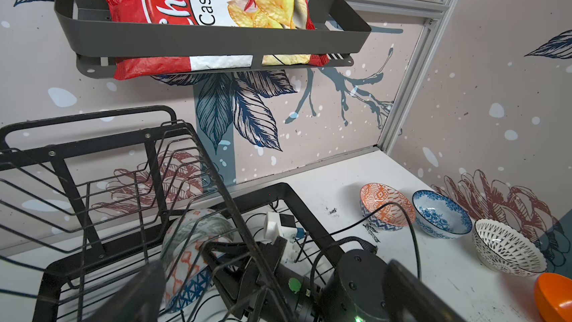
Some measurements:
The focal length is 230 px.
<question>If the robot kept only the left half of the image, would the part of the black basket @ [100, 38] still be visible?</question>
<answer>Yes</answer>
<question>If a spotlight crossed the photo starting at the left edge, would it light the black basket @ [100, 38] after or before lighting the centre?</question>
<answer>Before</answer>
<question>Which side edge of the frame is the dish rack @ [80, 270] closest to: left or right?</question>
<answer>Left</answer>
